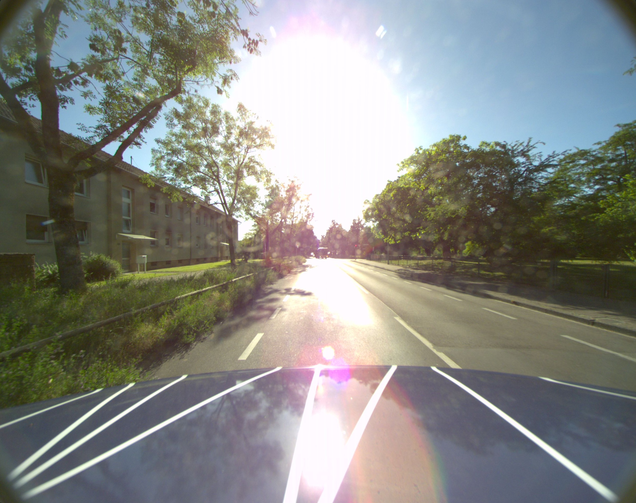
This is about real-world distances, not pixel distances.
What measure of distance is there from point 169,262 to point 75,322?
65.2 ft

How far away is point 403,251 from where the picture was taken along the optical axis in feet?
111

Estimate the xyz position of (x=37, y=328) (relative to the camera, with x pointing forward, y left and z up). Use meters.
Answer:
(3.44, 4.34, -1.15)

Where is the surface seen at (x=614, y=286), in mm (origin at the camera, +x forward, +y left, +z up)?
(7928, -10489, -1143)

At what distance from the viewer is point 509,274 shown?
12.1 m

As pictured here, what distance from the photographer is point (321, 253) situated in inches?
2385

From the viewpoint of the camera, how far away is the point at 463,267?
1648cm

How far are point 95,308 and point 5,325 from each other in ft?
3.75

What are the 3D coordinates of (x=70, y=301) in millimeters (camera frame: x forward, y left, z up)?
(4186, 4661, -885)

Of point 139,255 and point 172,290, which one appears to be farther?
point 139,255

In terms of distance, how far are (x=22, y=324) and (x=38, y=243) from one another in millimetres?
11896

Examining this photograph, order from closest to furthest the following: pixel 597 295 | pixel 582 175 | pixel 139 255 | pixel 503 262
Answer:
pixel 597 295 → pixel 503 262 → pixel 139 255 → pixel 582 175

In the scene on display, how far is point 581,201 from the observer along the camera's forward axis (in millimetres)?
29494

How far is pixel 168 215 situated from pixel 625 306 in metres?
27.8

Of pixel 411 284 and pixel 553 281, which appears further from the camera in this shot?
pixel 411 284

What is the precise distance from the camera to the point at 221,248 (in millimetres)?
33064

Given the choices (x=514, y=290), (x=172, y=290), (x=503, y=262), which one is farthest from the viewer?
(x=503, y=262)

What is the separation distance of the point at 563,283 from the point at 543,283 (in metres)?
0.61

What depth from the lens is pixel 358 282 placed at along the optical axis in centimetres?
1232

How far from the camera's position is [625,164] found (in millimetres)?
24920

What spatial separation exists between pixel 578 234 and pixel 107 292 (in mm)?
20145

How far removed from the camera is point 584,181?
3247 cm

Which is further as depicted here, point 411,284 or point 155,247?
point 155,247
